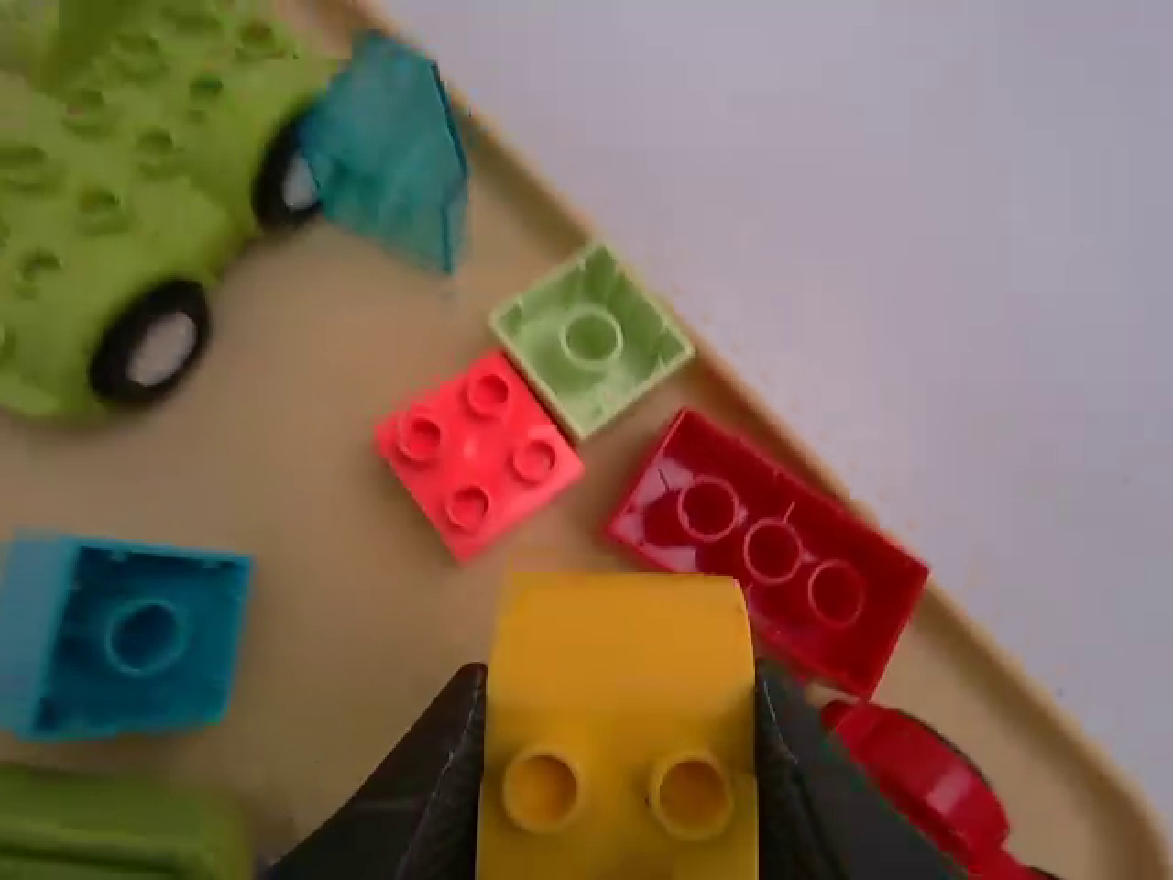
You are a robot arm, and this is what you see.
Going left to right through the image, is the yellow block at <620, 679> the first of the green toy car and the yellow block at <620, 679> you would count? No
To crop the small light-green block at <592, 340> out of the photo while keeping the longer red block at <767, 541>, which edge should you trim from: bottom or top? Top
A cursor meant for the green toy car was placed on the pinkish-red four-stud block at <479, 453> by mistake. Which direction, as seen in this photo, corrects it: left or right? Left
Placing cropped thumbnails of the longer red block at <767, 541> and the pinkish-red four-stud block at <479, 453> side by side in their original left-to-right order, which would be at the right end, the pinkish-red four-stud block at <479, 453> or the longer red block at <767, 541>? The longer red block
